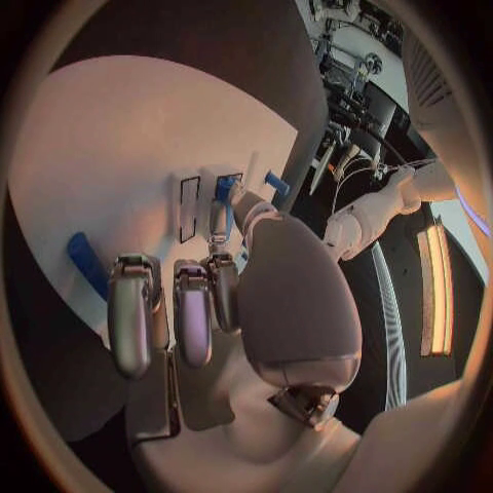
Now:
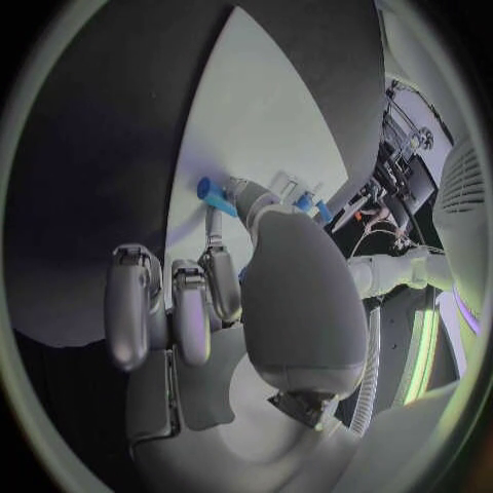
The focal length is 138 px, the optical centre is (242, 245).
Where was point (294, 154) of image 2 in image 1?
[173, 146]
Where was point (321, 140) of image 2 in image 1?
[215, 101]
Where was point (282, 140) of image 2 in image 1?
[136, 144]
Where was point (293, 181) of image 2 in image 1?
[188, 180]
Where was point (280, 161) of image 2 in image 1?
[157, 169]
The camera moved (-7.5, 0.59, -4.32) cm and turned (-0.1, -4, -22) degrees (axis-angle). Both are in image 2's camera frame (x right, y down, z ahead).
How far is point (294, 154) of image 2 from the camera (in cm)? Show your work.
Match in image 1: (173, 146)
Lens distortion: too large to triangulate
Estimated depth: about 13.1 cm
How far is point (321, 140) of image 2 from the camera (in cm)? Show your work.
Match in image 1: (215, 101)
Lens distortion: too large to triangulate
Estimated depth: about 13.3 cm
